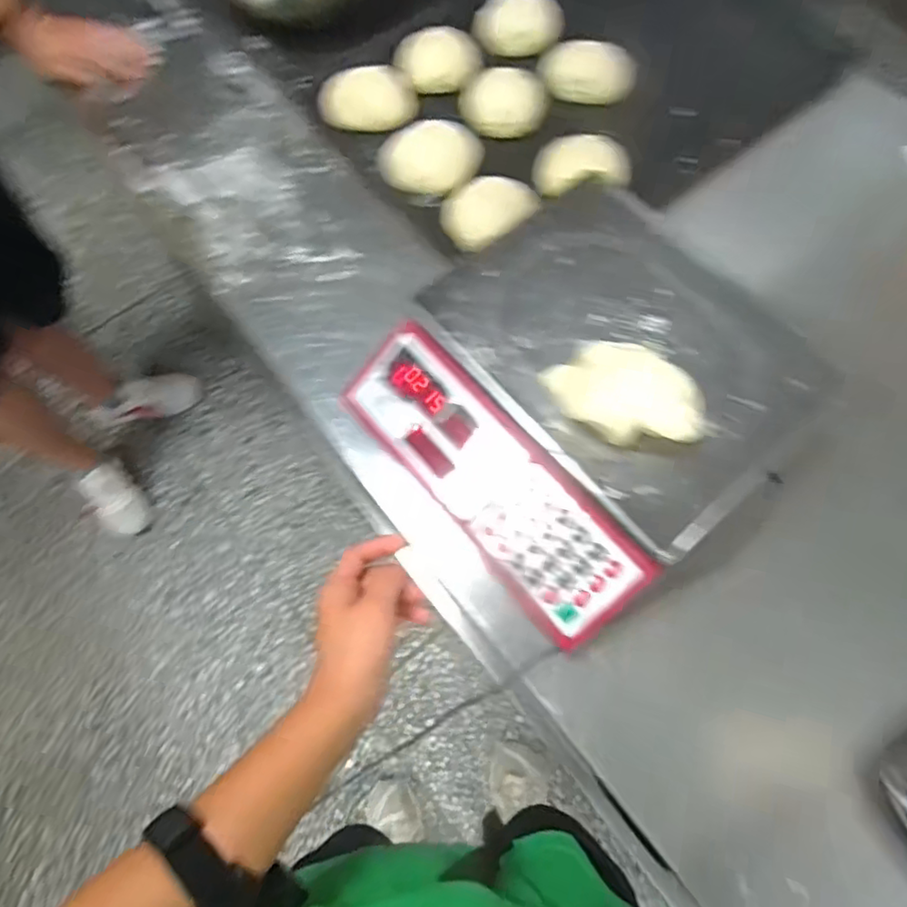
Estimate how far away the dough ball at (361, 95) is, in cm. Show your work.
Edges: (317, 100), (418, 100)
True size ≈ 12.4 cm
Size in pixels = 418 − 317 = 101 px
Focal length ≈ 620 px
Depth = focal length × true size / size in pixels = 620 × 12.4 / 101 = 76.1 cm
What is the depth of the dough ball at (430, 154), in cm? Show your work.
Edges: (377, 158), (483, 158)
True size ≈ 12.3 cm
Size in pixels = 483 − 377 = 106 px
Depth = focal length × true size / size in pixels = 620 × 12.3 / 106 = 71.9 cm
